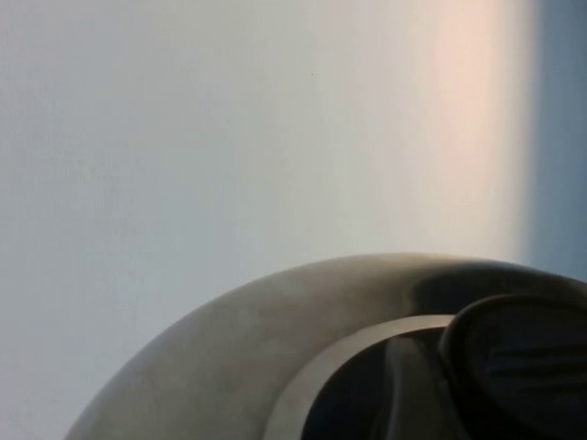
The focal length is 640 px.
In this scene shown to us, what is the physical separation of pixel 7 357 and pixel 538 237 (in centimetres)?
45.7

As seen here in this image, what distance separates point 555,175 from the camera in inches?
23.50

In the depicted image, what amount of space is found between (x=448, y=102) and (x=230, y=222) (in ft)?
0.680

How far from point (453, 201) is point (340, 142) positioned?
4.94 inches

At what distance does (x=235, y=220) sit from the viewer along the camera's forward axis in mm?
457

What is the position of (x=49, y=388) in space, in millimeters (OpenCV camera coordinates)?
(-162, 112, 423)

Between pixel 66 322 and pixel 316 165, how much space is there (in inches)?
8.15

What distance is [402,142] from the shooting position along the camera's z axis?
0.513 m

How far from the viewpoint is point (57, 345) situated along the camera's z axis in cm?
42.0

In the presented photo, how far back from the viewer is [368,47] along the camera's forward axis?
1.588ft

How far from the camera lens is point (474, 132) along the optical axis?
0.541m

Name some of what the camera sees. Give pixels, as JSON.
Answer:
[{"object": "lid", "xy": [208, 389]}]

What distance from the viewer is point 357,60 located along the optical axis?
482 millimetres

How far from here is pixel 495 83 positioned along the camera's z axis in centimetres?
54.1

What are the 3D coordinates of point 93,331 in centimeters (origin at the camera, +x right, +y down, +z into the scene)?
(-13.4, 7.4, 42.6)
